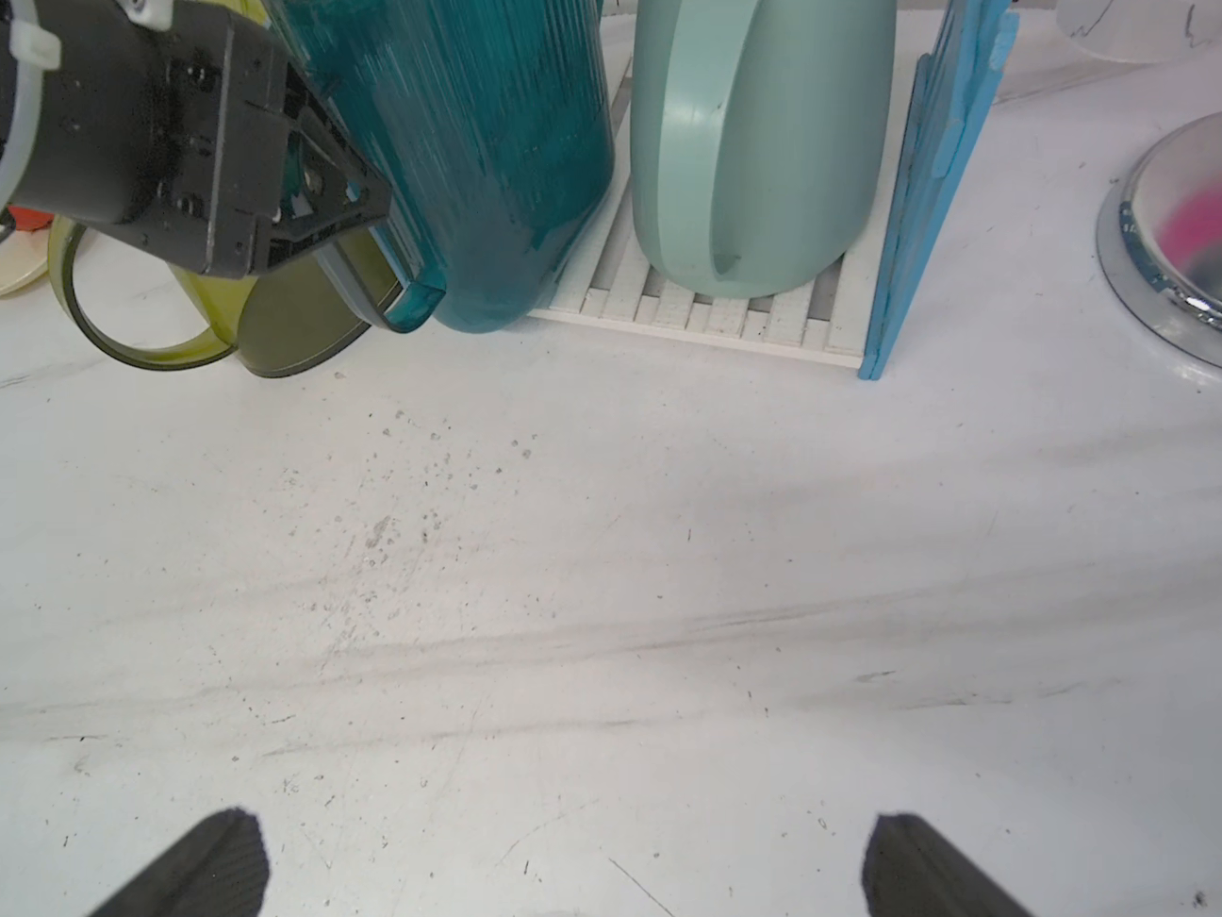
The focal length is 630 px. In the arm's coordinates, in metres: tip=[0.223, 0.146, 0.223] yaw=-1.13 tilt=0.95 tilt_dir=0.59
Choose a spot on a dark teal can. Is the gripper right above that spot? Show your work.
Dark teal can: pixel (476, 116)
Where the gripper would land: (670, 836)
Error right in the picture ≈ -0.062 m
Error up in the picture ≈ 0.272 m
Picture right, in the arm's axes = (cos(yaw), sin(yaw)) = (cos(-1.13), sin(-1.13)) = (0.427, -0.904)
Picture up, in the arm's axes = (-sin(yaw), cos(yaw)) = (0.904, 0.427)
Move = error right * picture right + error up * picture up = -0.062 * (0.427, -0.904) + 0.272 * (0.904, 0.427) = (0.219, 0.172) m
Goal = tip + move = (0.223, 0.146) + (0.219, 0.172) = (0.442, 0.318) m
Distance to move = sqrt(0.219^2 + 0.172^2) = 0.278 m
Lined up (within 0.02 m)? 0.278 >= 0.02, so no
